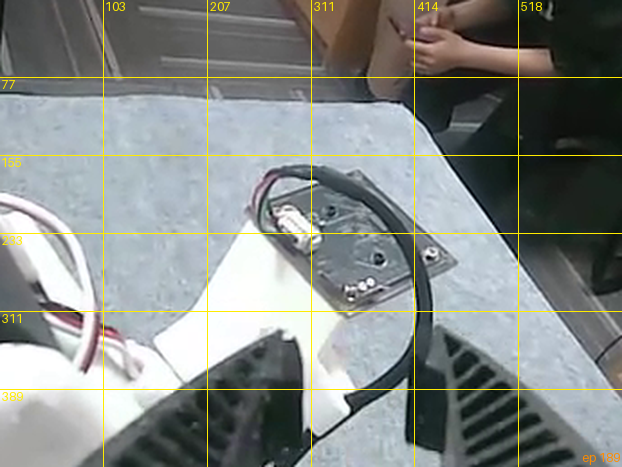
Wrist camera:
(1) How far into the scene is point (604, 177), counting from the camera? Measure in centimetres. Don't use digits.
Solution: one hundred fifty-five centimetres
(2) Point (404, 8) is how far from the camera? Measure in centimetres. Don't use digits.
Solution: one hundred fifty-nine centimetres
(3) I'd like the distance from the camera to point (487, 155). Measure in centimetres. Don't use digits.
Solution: one hundred fifty-six centimetres
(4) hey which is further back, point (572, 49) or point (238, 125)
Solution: point (572, 49)
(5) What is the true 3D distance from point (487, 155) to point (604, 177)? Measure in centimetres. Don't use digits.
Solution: twenty-three centimetres
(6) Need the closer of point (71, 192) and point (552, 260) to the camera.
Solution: point (71, 192)
